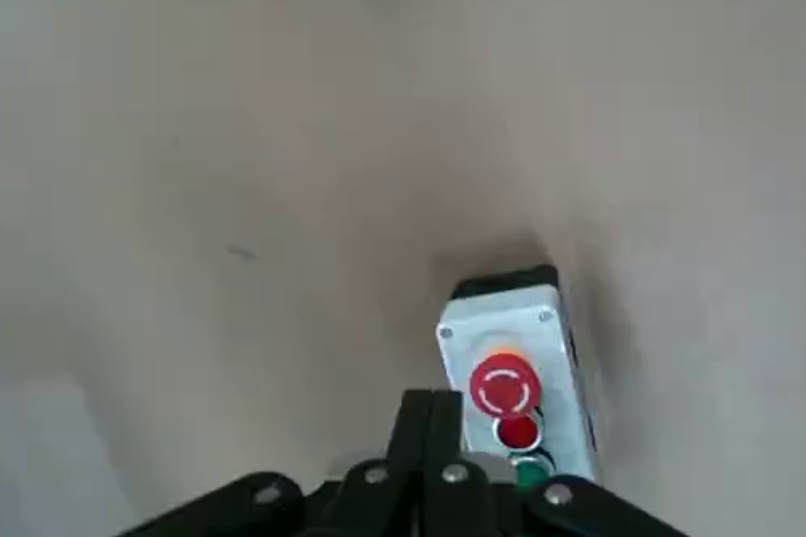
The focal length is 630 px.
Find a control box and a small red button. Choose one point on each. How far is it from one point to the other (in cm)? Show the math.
Control box: pixel (503, 329), depth: about 35.4 cm
Small red button: pixel (503, 382), depth: about 34.5 cm
Gap across the image: about 2.8 cm
Depth gap = 35.4 - 34.5 = 0.9 cm
Total distance = sqrt(gap across the image^2 + depth gap^2) = sqrt(2.8^2 + 0.9^2) = 2.9 cm
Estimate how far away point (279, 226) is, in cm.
42.8
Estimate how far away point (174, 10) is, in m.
0.394
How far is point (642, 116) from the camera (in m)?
0.374
